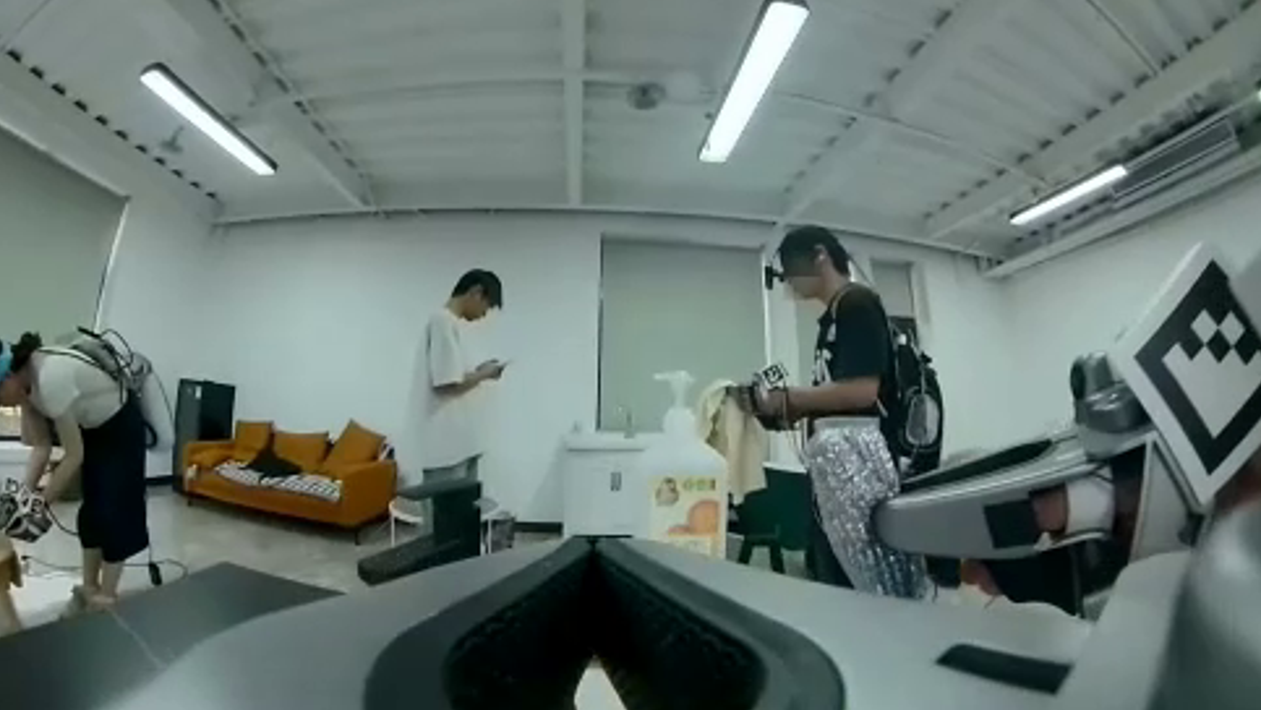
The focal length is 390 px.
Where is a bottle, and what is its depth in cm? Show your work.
Pixel: (685, 476)
Edges: (638, 464), (724, 464)
Size in pixels = 724 - 638 = 86 px
True size ≈ 8.8 cm
Depth = focal length × true size / size in pixels = 390 × 8.8 / 86 = 39.9 cm
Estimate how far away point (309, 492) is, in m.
2.281
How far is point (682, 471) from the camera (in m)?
0.379
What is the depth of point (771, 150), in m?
2.610
